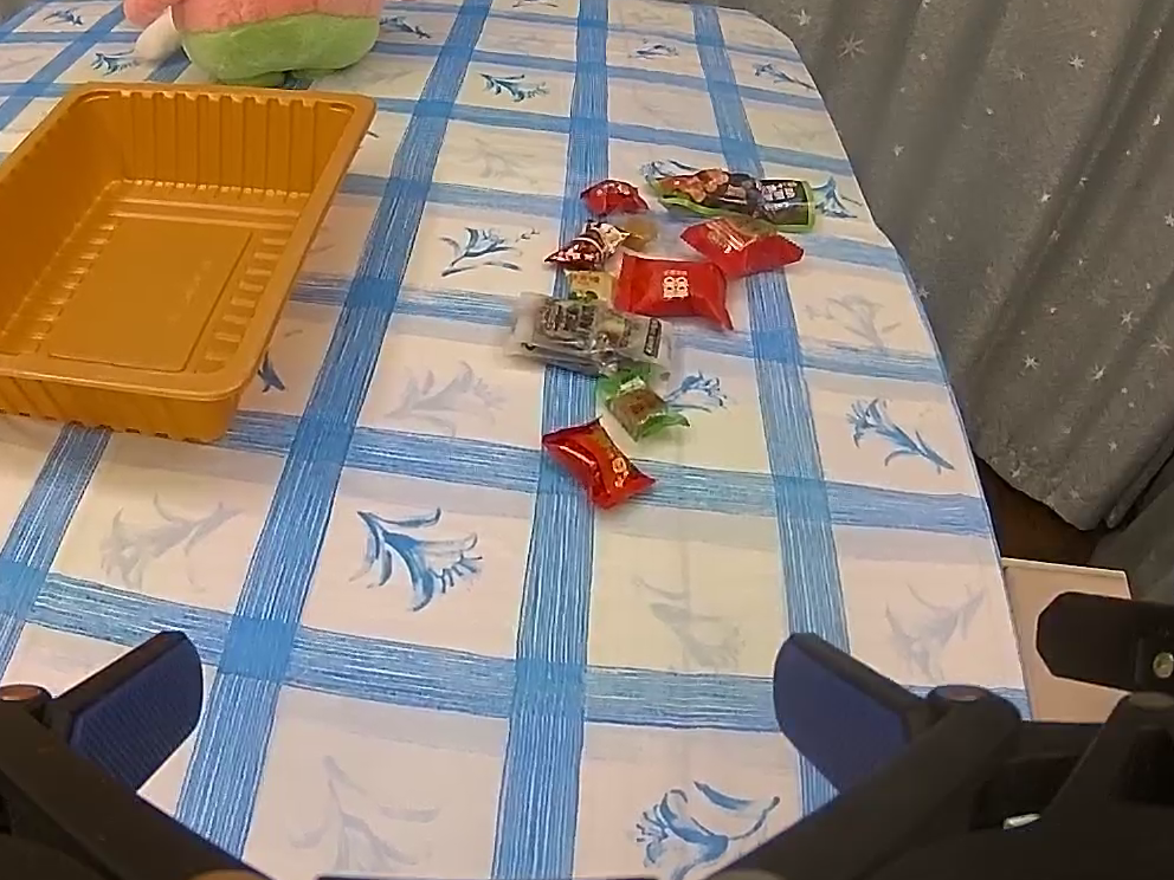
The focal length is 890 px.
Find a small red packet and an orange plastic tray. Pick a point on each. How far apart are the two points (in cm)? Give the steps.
Small red packet: at (593, 459), depth ≈ 39.2 cm
Orange plastic tray: at (113, 283), depth ≈ 47.9 cm
Offset in the image plane ≈ 28.4 cm
Depth offset = 47.9 - 39.2 = 8.7 cm
Straight-line distance = sqrt(offset in the image plane^2 + depth offset^2) = sqrt(28.4^2 + 8.7^2) = 29.7 cm
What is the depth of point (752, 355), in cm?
47.3
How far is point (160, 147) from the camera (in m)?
0.533
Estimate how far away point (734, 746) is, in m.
0.319
